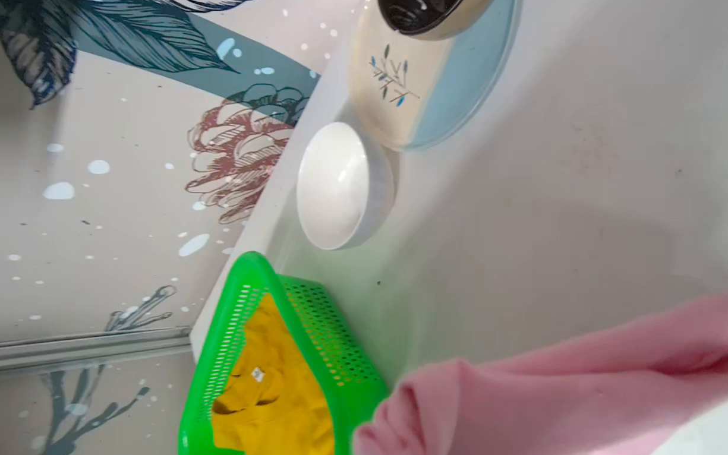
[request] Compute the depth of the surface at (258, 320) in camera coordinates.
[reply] 51.0 cm
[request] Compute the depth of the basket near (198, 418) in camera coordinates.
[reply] 57.6 cm
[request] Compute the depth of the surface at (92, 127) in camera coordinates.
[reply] 53.2 cm
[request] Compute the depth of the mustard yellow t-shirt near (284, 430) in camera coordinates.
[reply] 49.7 cm
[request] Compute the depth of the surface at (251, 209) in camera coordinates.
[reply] 70.7 cm
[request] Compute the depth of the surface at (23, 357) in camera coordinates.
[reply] 72.4 cm
